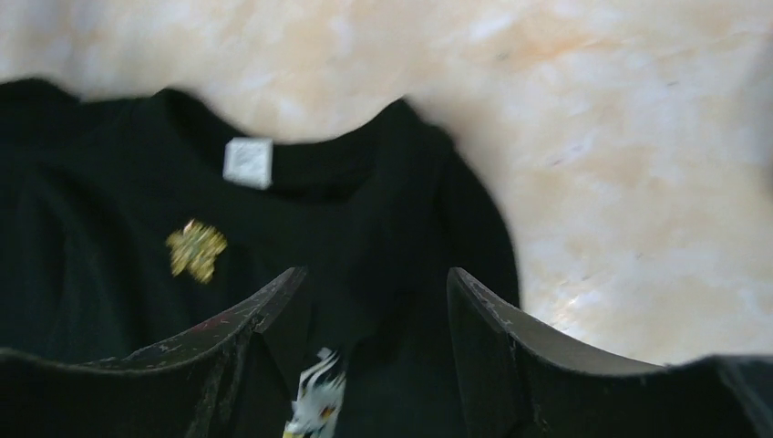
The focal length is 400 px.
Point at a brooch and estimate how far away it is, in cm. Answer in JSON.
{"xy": [195, 248], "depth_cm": 26.7}
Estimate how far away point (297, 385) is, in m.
0.130
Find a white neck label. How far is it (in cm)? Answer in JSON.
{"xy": [248, 161], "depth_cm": 24.0}
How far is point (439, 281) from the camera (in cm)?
20.9
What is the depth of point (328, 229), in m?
0.215
